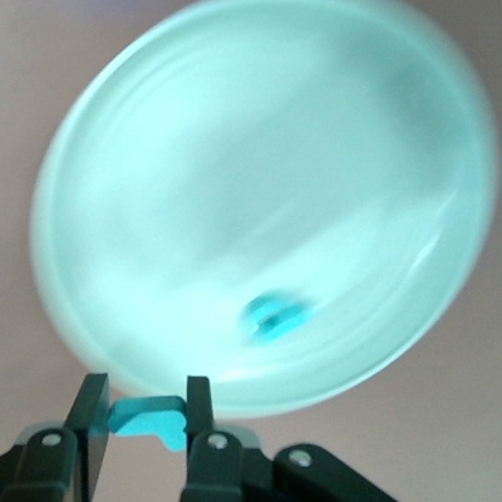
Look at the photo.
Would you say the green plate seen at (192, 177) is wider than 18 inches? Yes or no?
No.

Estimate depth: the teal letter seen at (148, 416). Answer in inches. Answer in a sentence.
It's roughly 5.9 inches from the lens.

